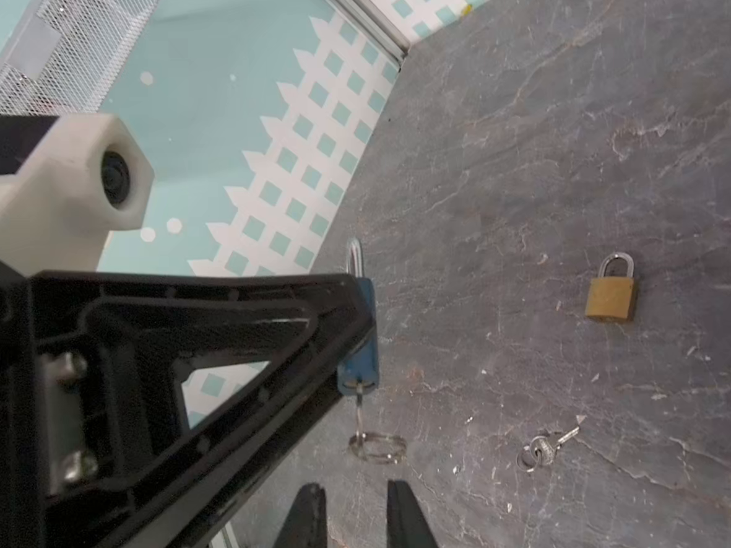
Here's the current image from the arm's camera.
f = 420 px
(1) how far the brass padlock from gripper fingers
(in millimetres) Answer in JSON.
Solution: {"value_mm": 227}
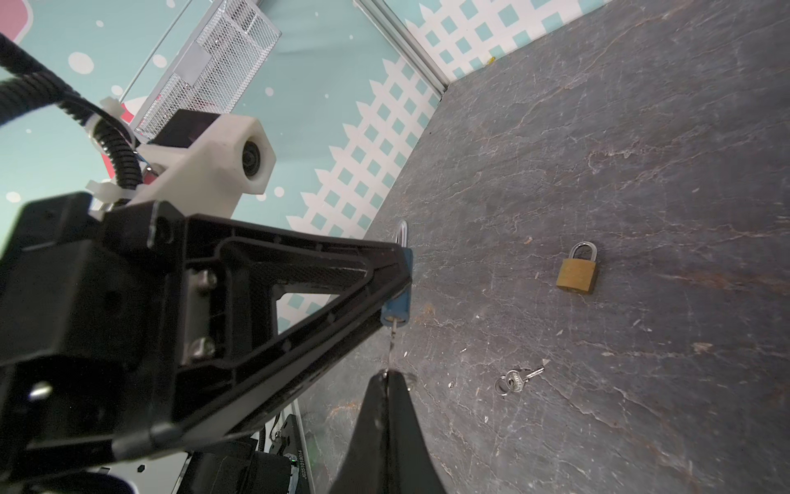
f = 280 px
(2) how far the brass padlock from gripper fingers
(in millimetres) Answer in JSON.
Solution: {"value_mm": 204}
